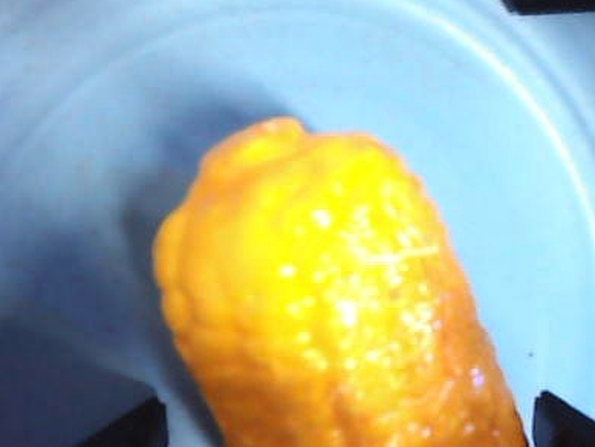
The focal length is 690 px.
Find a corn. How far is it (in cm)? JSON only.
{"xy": [349, 383], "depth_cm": 9.7}
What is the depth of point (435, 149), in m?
0.163
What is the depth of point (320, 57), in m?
0.148
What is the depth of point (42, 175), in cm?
12.4
